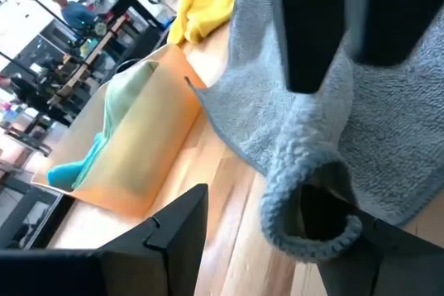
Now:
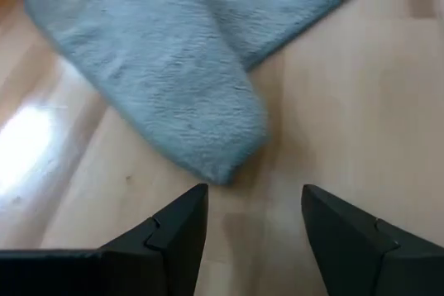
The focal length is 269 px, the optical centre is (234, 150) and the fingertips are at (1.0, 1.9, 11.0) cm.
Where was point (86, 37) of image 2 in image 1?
[264, 143]
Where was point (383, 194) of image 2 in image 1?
out of view
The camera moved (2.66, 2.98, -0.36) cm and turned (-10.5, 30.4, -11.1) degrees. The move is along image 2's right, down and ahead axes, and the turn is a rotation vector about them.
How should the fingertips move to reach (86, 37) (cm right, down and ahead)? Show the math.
Same point in image 1: (264, 143)
Lens distortion: small
Without the rotation = (264, 143) rotated by (10.5, -30.4, 11.1) degrees = (120, 81)
Disparity in y = 81 − 37 = 44 px
Pixels from centre = 81 − 150 = -69 px
Depth = (focal length × move down − pixels from centre × move ahead) ÷ disparity = (269 × 2.98 − (-69) × (-0.36)) ÷ 44 = (801.62 − 24.84) ÷ 44 = 776.78 ÷ 44 = 17.7 cm
Right of the camera ≈ -9.9 cm
Down from the camera ≈ -7.6 cm
Offset = (right, down, depth) − fingertips = (-9.9, -7.6, 17.7) − (1.0, 1.9, 11.0) = (-10.9, -9.5, 6.7) cm
Between the fingers? no
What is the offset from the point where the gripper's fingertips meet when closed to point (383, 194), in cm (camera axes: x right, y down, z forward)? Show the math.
Same point in image 1: out of view, so can't triangulate
Depth ≈ 10.8 cm
Right of the camera = (x − centre x) × depth ÷ focal length = (383 − 234) × 10.8 ÷ 269 = 6.0 cm
Down from the camera = (y − centre y) × depth ÷ focal length = (194 − 150) × 10.8 ÷ 269 = 1.8 cm
Offset = (right, down, depth) − fingertips = (6.0, 1.8, 10.8) − (1.0, 1.9, 11.0) = (5.0, -0.1, -0.2) cm
Between the fingers? no
